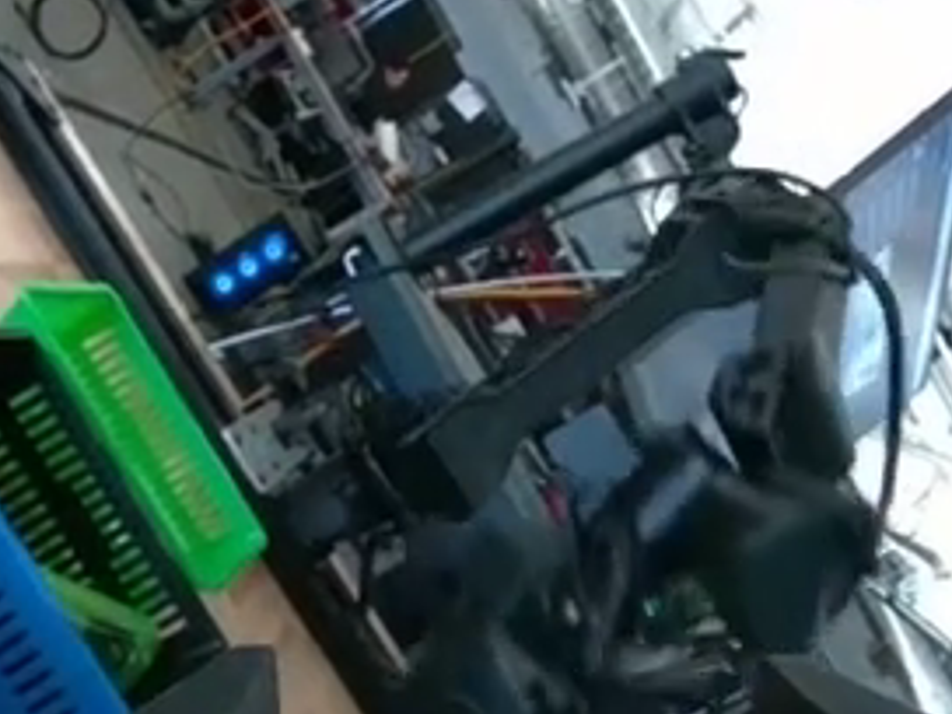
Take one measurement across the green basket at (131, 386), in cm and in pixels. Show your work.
Real span ≈ 17.1 cm
Edges: (42, 285), (247, 564)
Apparent span = √((247 − 42)² + (564 − 285)²) = 346 px
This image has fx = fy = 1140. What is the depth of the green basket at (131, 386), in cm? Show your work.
Depth = focal length × real span / apparent span = 1140 × 17.1 / 346 = 56.3 cm
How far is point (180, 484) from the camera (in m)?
0.596
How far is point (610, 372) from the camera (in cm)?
73.5
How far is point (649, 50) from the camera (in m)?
4.270
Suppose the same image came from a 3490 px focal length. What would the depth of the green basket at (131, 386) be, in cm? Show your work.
Depth = focal length × real span / apparent span = 3490 × 17.1 / 346 = 172.5 cm
